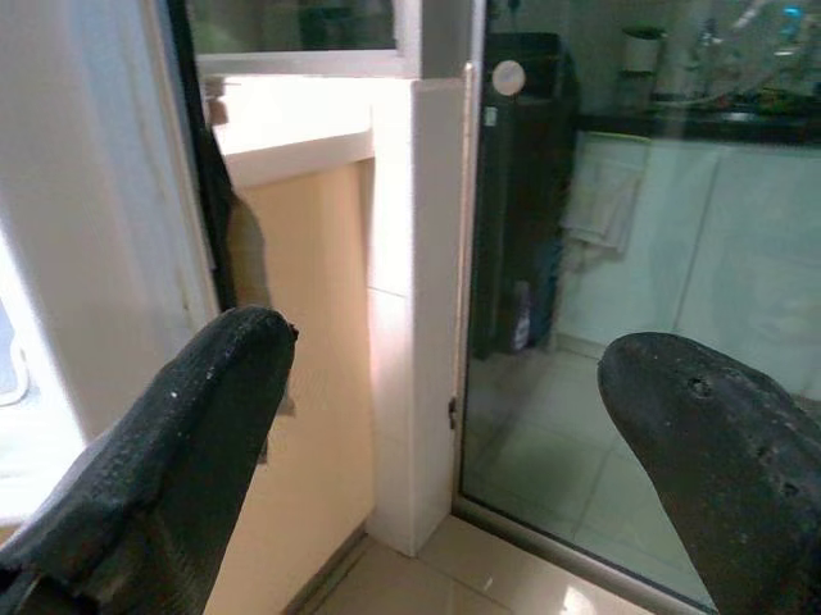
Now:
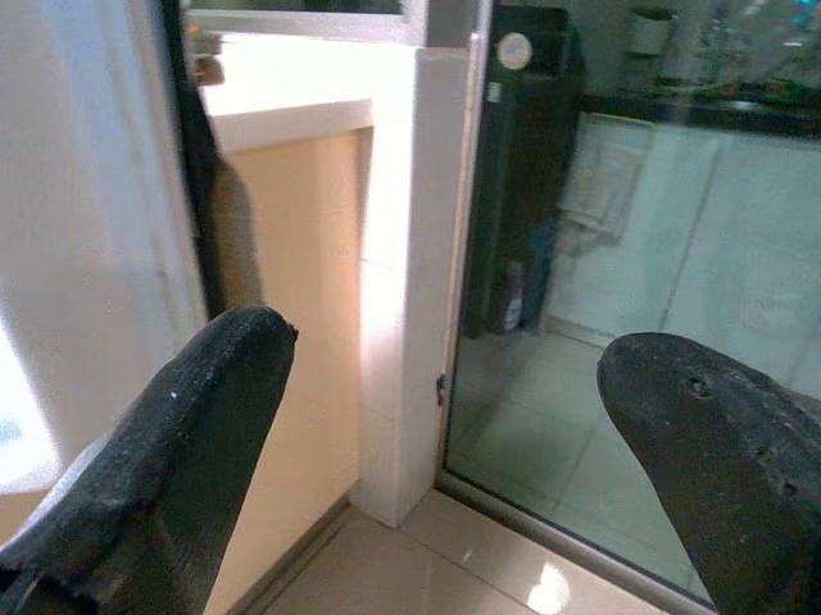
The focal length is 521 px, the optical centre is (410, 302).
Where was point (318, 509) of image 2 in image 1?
[335, 540]
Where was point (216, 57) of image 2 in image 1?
[220, 98]
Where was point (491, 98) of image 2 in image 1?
[488, 122]
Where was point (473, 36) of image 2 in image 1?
[468, 66]
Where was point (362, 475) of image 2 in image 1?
[377, 504]
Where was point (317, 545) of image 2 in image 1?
[335, 577]
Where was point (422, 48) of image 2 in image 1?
[418, 80]
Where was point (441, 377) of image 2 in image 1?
[453, 400]
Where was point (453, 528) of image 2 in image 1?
[472, 554]
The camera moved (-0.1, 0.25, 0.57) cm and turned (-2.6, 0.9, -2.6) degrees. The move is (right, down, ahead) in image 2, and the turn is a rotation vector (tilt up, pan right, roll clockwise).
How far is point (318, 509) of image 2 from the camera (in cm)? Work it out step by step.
Same point in image 1: (335, 540)
Lens distortion: small
Corrected for the turn = (335, 540) rotated by (2.6, -0.9, 2.6) degrees = (318, 509)
Disparity in x = 318 - 318 = 0 px, too small to triangulate
Estimated depth ≈ 88.2 cm
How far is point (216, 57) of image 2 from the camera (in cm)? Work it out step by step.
Same point in image 1: (220, 98)
Lens distortion: small
Corrected for the turn = (220, 98) rotated by (2.6, -0.9, 2.6) degrees = (217, 60)
Disparity in y = 60 - 57 = 3 px, too small to triangulate
Estimated depth ≈ 70.0 cm
